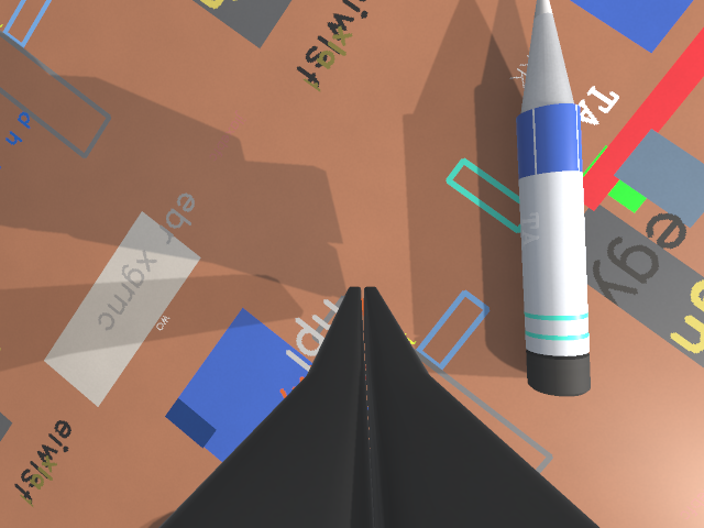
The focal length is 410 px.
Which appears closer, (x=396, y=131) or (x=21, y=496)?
(x=396, y=131)

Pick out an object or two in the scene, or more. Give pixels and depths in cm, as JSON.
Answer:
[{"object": "marker", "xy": [552, 220], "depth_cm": 10.7}]

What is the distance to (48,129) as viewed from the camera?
0.14 m

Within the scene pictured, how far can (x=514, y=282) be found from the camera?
0.409 ft

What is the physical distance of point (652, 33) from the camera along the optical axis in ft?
0.38

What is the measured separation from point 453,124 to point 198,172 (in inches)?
3.33

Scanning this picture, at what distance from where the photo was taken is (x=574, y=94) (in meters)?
0.12

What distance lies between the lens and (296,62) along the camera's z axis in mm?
131

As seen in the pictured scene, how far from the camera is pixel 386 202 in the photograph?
0.13 meters

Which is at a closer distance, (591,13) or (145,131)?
(591,13)

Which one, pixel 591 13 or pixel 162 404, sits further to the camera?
pixel 162 404

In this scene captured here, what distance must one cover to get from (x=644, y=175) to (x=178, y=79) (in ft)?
0.49

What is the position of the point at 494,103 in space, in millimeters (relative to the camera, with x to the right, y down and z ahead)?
(43, -48, 123)

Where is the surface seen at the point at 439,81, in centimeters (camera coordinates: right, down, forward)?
(2.7, -5.6, 12.5)

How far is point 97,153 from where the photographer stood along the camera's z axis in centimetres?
14.2

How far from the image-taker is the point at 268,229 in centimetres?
13.5

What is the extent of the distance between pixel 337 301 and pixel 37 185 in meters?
0.12

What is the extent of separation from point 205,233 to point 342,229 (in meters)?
0.05
